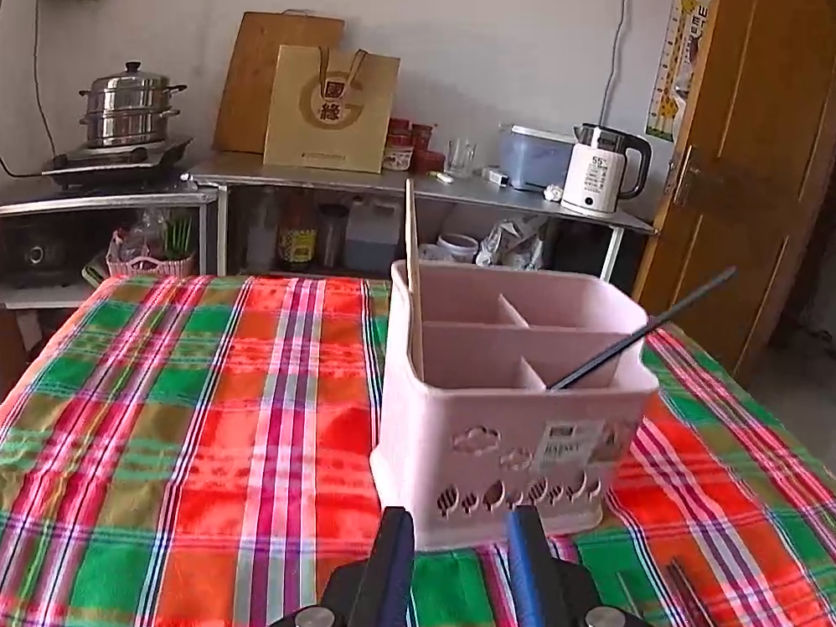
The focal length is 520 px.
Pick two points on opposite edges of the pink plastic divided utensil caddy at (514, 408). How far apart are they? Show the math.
Physical span ≈ 16.8 cm
Edges: (504, 538), (526, 271)
Span in pixels = √((526 - 504)² + (538 - 271)²) = 268 px
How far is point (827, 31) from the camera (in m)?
1.091
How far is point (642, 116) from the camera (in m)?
1.558
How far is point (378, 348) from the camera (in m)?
0.478
